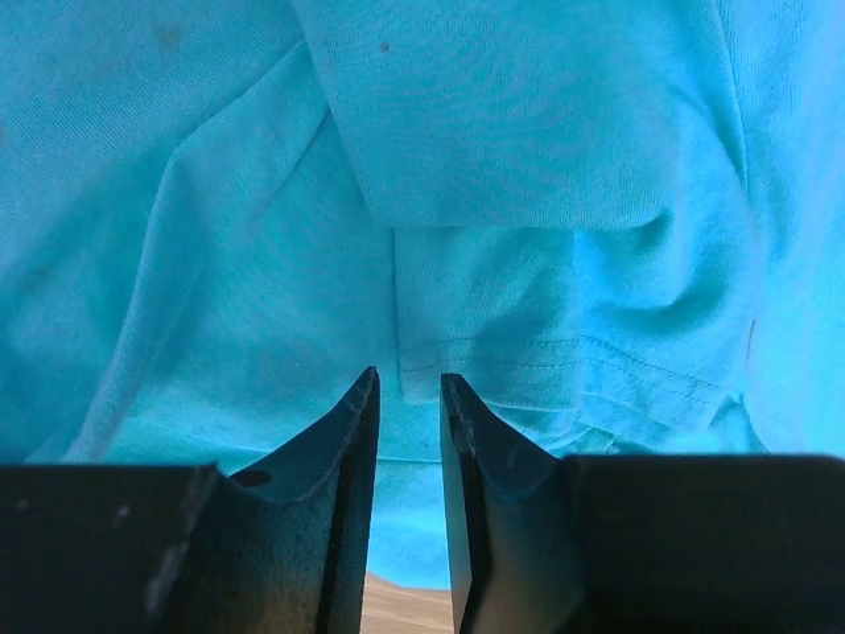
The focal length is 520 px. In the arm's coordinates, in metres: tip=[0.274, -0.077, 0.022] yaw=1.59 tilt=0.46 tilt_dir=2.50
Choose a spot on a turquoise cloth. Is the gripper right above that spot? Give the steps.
Turquoise cloth: at (568, 204)
Where the gripper would land: (409, 378)
Gap right in the image ≈ 0.034 m
Gap up in the image ≈ 0.054 m
Image right, in the arm's axes = (cos(yaw), sin(yaw)) = (cos(1.59), sin(1.59)) = (-0.019, 1.000)
Image up, in the arm's axes = (-sin(yaw), cos(yaw)) = (-1.000, -0.019)
Move = gap right · image right + gap up · image up = 0.034 · (-0.019, 1.000) + 0.054 · (-1.000, -0.019) = (-0.055, 0.033) m
New position = tip + move = (0.274, -0.077) + (-0.055, 0.033) = (0.219, -0.044) m
Length of the move = √((-0.055)² + 0.033²) = 0.064 m
Lined up (within 0.02 m)? 0.064 ≥ 0.02, so no
